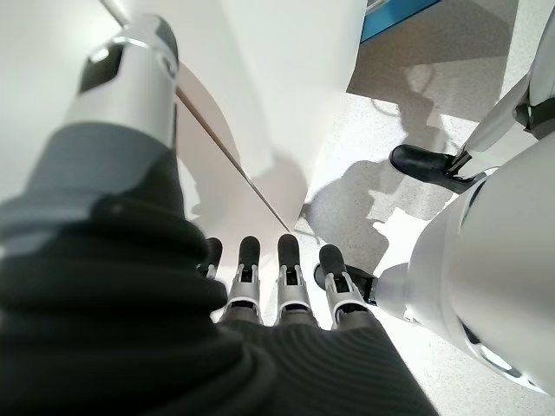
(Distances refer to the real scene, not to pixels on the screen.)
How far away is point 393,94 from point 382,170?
18.3 cm

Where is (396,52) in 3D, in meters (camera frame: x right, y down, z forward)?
(0.320, -0.322, 0.638)

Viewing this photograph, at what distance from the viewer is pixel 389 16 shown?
0.46 metres

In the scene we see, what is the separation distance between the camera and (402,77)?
0.62m

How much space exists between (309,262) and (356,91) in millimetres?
400

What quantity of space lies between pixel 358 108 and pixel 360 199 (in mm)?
212

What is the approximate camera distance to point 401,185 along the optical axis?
1.804 ft

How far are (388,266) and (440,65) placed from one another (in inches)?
18.17

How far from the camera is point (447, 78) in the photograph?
1.974 ft

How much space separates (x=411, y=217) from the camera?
1.731 feet

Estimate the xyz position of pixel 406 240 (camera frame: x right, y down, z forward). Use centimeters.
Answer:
(27.8, 9.2, 51.6)

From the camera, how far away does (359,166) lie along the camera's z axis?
575mm

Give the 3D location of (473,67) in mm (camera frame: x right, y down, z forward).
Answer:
(468, -270, 602)

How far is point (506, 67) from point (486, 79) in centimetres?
5.4

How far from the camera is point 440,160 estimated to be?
54.3 centimetres

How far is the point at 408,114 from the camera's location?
0.59 meters

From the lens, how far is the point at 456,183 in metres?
0.53
